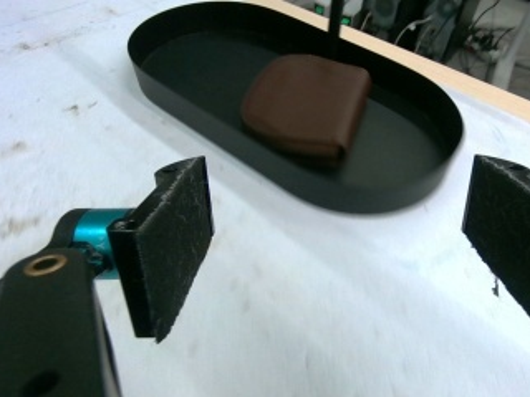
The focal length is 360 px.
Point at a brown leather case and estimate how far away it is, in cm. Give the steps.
Pixel: (303, 105)
Endpoints: (251, 87), (358, 123)
Size in the image = √((358 - 251)² + (123 - 87)²) = 113 px
True size ≈ 8.4 cm
Distance = focal length × true size / size in the image = 360 × 8.4 / 113 = 26.8 cm
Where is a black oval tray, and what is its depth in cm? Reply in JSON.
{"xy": [202, 47], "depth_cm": 35.3}
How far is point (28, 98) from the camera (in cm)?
28.8
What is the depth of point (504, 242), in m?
0.094
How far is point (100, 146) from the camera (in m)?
0.258
